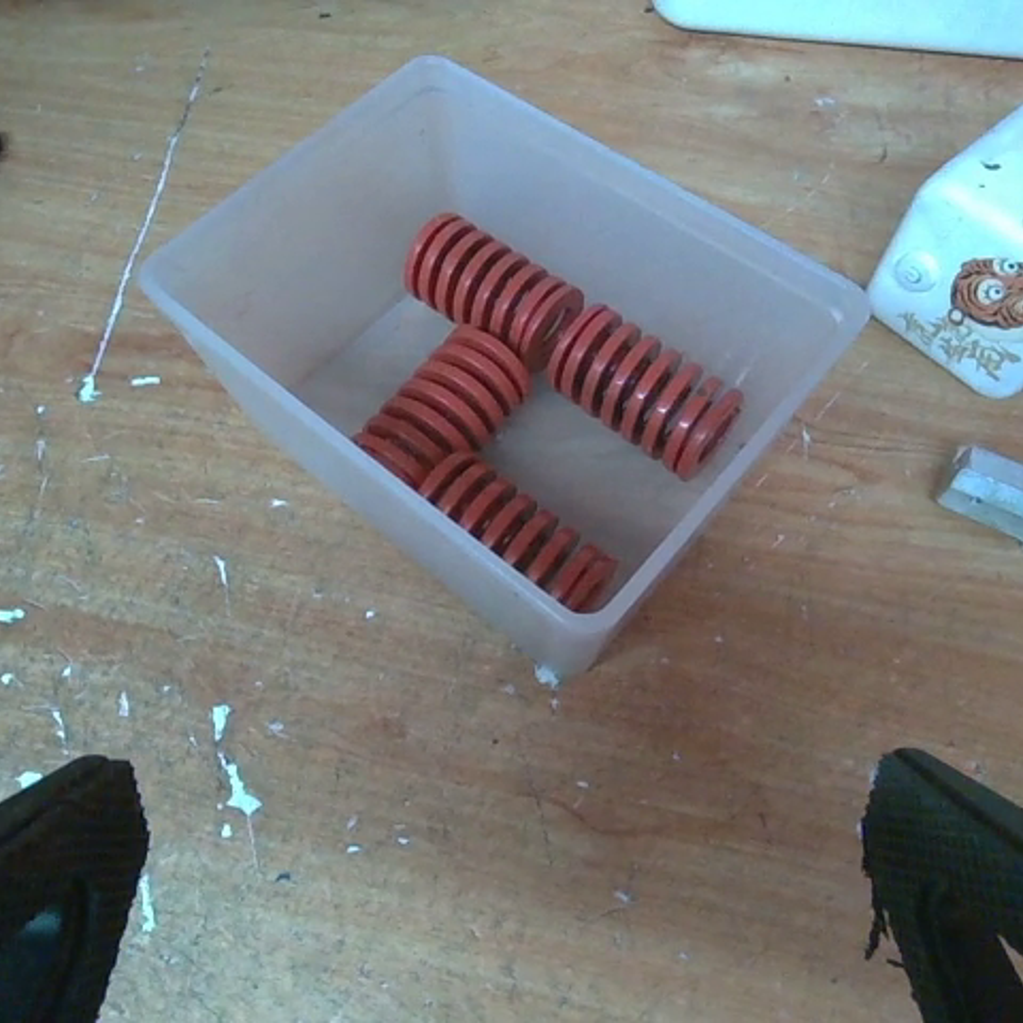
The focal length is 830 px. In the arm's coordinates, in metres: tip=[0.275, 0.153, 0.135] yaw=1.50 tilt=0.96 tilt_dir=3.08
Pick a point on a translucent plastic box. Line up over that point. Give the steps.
Translucent plastic box: pixel (282, 286)
Spot straight below the gripper: (518, 874)
Gap right in the picture: about -0.066 m
Gap up in the picture: about 0.152 m
Picture right, in the arm's axes = (cos(yaw), sin(yaw)) = (cos(1.50), sin(1.50)) = (0.071, 0.997)
Picture up, in the arm's axes = (-sin(yaw), cos(yaw)) = (-0.997, 0.071)
Move = gap right * picture right + gap up * picture up = -0.066 * (0.071, 0.997) + 0.152 * (-0.997, 0.071) = (-0.156, -0.055) m
Target = tip + move = (0.275, 0.153) + (-0.156, -0.055) = (0.119, 0.098) m
Distance to move = sqrt((-0.156)^2 + (-0.055)^2) = 0.165 m
Lined up before the move (within 0.02 m)? 0.165 >= 0.02, so no
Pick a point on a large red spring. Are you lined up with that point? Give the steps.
Large red spring: pixel (457, 399)
Spot straight below the gripper: (518, 874)
Gap right in the picture: about -0.015 m
Gap up in the picture: about 0.118 m
Picture right, in the arm's axes = (cos(yaw), sin(yaw)) = (cos(1.50), sin(1.50)) = (0.071, 0.997)
Picture up, in the arm's axes = (-sin(yaw), cos(yaw)) = (-0.997, 0.071)
Move = gap right * picture right + gap up * picture up = -0.015 * (0.071, 0.997) + 0.118 * (-0.997, 0.071) = (-0.119, -0.007) m
Target = tip + move = (0.275, 0.153) + (-0.119, -0.007) = (0.156, 0.146) m
Distance to move = sqrt((-0.119)^2 + (-0.007)^2) = 0.119 m
Lined up (within 0.02 m)? 0.119 >= 0.02, so no
